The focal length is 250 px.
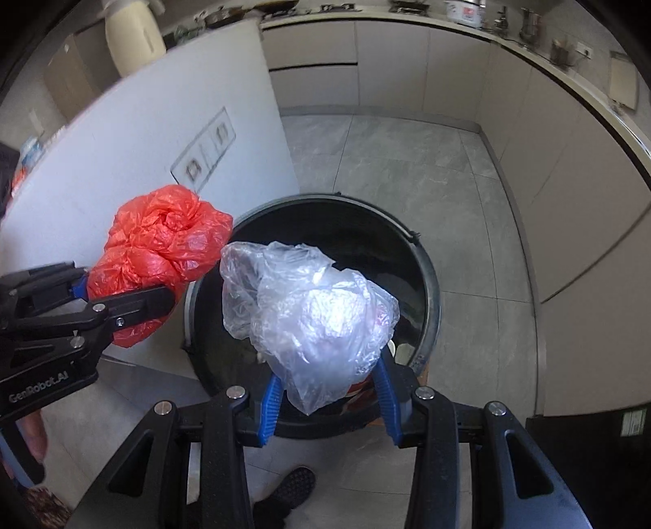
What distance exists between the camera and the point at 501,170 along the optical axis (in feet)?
3.48

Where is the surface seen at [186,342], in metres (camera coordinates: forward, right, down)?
(0.197, -0.129, 0.056)

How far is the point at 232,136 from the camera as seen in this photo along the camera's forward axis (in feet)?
1.30

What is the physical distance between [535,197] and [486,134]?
71.6 cm

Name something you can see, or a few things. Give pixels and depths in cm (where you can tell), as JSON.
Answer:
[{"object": "red bag", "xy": [159, 248], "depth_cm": 10.8}, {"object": "crumpled clear plastic bag", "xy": [313, 313]}]

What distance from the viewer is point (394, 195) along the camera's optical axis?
1.10 m

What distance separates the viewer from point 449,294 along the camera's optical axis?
0.87m

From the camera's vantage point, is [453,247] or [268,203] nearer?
[268,203]

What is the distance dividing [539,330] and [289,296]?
1080 millimetres

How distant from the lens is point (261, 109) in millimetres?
469

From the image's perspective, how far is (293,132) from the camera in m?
1.44

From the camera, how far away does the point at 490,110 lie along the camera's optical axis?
100.3 cm

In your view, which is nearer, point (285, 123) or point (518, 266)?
point (518, 266)

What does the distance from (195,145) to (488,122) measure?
5.385 feet

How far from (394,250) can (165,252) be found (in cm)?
20.0

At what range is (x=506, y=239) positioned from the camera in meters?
0.95

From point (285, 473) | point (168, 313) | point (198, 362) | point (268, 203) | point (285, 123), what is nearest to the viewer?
point (168, 313)

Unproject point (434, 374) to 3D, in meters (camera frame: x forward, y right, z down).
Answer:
(0.753, 0.360, 0.315)
